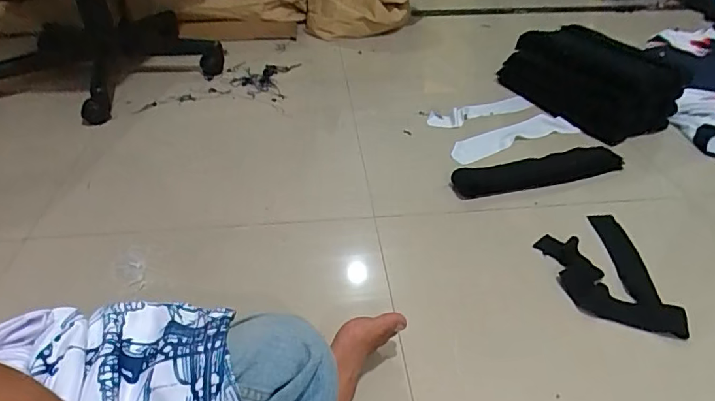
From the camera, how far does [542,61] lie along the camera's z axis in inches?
45.44

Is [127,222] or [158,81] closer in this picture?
[127,222]

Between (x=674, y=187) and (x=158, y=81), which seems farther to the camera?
(x=158, y=81)

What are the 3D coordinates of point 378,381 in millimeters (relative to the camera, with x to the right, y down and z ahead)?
(26, 231, 618)

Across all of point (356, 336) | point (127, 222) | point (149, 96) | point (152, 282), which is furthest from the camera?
point (149, 96)

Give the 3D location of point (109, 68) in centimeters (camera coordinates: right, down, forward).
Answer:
(-77.4, -41.3, 150.5)

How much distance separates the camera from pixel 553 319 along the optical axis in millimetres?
690

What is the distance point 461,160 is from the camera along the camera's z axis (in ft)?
3.365

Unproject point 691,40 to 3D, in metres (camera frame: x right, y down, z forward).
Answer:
(0.961, -0.460, 1.393)

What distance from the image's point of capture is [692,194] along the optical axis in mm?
918

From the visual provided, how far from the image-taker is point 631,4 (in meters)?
1.777

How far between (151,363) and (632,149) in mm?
1013

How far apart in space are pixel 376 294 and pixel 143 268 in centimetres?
38.2

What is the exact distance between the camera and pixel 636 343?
2.151 ft

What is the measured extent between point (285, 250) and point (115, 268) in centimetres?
27.9

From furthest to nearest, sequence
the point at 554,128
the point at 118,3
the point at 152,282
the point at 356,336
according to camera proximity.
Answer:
1. the point at 118,3
2. the point at 554,128
3. the point at 152,282
4. the point at 356,336

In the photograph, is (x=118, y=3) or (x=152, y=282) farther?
(x=118, y=3)

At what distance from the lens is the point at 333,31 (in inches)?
68.78

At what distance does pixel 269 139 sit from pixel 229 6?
87.4 centimetres

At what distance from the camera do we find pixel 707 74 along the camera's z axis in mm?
1120

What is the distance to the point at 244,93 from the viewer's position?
136.2 centimetres

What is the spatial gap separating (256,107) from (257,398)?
1013 millimetres

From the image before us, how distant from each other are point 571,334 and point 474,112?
2.096ft
